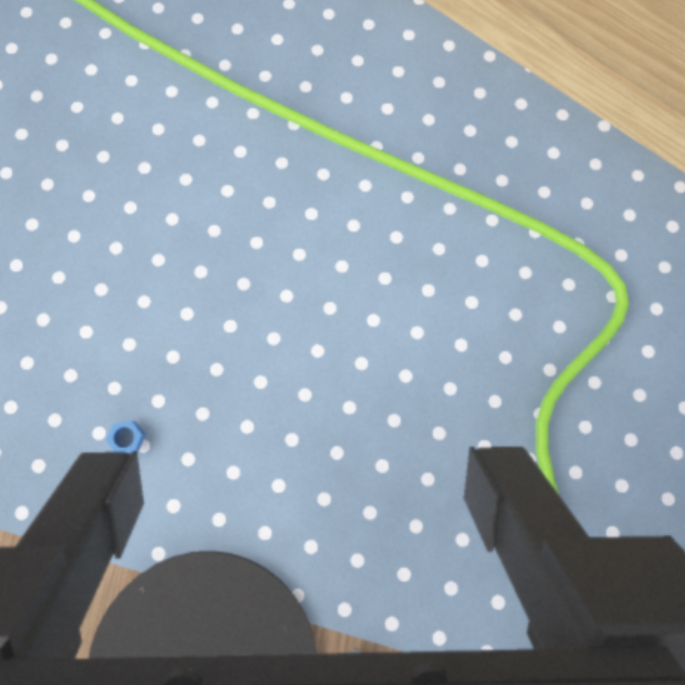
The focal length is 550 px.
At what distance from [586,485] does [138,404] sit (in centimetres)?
19.3

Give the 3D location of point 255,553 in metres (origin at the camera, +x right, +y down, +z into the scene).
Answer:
(-0.036, 0.087, 0.225)

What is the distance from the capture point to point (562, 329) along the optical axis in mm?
249

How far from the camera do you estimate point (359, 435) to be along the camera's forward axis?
0.236 metres

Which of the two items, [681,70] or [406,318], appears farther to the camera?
[681,70]

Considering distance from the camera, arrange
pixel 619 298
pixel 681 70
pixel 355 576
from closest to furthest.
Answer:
pixel 355 576 < pixel 619 298 < pixel 681 70

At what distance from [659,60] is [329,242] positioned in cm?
17.9

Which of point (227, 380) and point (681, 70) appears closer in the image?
point (227, 380)

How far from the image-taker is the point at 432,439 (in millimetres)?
237

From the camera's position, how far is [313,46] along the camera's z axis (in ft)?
0.872

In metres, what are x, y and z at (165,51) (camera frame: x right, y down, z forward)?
(-0.083, -0.135, 0.256)

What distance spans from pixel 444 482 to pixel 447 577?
0.038m

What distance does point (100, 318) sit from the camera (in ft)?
0.780

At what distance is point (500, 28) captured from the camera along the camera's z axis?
0.260 meters

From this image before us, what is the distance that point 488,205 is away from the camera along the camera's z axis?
25.2 cm

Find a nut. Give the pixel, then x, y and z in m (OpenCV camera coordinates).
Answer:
[116, 432], at (-0.094, 0.037, 0.225)

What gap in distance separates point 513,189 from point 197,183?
144 millimetres

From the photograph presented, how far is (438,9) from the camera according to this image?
27.2 centimetres
